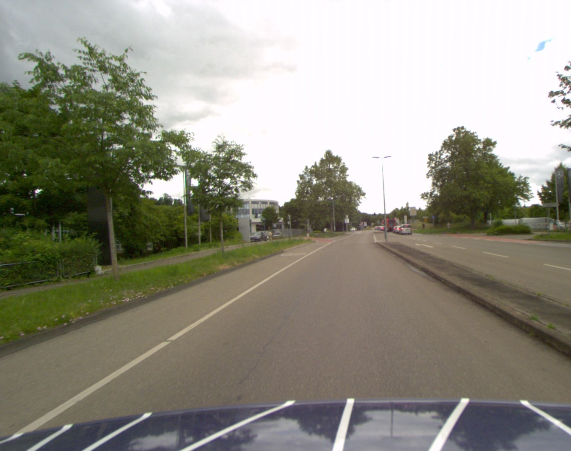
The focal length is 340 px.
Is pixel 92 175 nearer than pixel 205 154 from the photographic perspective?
Yes

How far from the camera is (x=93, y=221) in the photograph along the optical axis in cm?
1981

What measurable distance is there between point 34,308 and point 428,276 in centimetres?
984

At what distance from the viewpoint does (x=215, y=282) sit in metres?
12.0

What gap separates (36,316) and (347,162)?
64.3m

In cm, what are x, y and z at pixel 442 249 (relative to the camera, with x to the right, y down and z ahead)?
(1096, 167, 2182)

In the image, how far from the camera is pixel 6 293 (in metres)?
13.6

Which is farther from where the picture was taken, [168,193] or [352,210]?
[352,210]

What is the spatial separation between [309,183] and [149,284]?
61402mm

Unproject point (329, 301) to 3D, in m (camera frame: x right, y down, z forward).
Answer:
(1.09, 1.76, 7.79)

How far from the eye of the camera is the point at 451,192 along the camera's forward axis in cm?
4676

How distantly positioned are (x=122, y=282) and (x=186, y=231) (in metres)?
24.8

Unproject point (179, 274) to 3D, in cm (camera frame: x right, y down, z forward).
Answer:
(-344, 168, 1256)

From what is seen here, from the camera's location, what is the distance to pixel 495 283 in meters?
8.54

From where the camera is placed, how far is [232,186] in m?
18.1

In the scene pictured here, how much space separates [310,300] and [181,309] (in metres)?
2.87

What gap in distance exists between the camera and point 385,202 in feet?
102

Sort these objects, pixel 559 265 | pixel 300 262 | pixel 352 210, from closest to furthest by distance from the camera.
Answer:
pixel 559 265 < pixel 300 262 < pixel 352 210

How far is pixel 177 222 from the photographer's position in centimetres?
3570

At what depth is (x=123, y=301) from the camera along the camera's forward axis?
28.2 ft

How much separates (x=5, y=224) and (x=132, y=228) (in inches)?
292

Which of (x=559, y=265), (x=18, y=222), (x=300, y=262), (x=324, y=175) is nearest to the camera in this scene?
(x=559, y=265)

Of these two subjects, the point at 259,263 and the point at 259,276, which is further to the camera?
the point at 259,263
